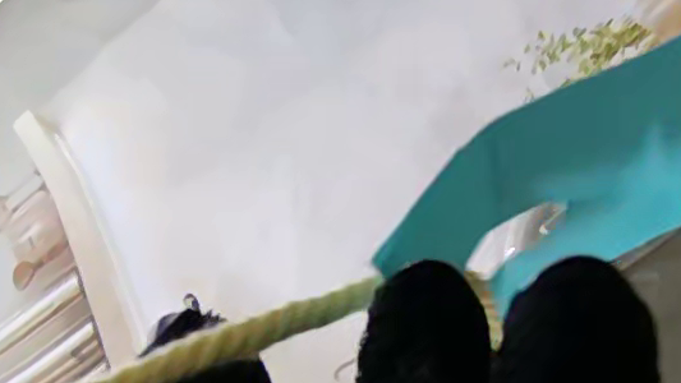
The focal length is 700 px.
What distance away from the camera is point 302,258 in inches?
21.89

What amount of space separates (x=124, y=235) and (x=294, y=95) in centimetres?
19.2

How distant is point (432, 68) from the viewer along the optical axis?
594 mm

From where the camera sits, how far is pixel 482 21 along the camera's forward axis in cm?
59.7

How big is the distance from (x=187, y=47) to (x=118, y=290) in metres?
0.239

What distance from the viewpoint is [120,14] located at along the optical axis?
74.5cm

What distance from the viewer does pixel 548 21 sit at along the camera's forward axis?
0.574 meters

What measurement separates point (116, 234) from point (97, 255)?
2.5 centimetres

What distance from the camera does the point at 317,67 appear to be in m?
0.635

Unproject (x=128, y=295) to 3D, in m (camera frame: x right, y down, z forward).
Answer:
(-0.177, 0.090, 0.601)

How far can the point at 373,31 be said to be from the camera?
631 millimetres

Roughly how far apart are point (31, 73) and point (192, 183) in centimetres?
24.3

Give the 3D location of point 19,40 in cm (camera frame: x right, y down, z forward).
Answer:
(-32.1, -14.7, 77.5)

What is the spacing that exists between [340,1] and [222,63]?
120mm

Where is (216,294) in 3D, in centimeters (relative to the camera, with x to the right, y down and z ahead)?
(-9.9, 8.5, 57.0)

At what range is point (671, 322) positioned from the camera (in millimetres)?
195

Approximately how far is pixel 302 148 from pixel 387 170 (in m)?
0.081

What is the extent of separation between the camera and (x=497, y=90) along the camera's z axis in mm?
563
